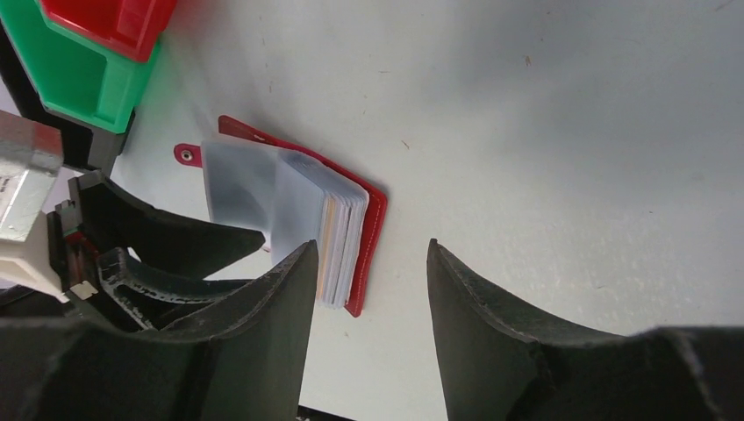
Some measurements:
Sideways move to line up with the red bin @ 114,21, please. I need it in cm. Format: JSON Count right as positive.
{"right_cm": -20.7}
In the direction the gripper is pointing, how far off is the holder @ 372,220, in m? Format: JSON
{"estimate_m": 0.066}
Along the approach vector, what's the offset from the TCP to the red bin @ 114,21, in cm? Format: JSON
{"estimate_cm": 22.6}
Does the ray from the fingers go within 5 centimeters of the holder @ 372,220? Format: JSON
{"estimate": false}
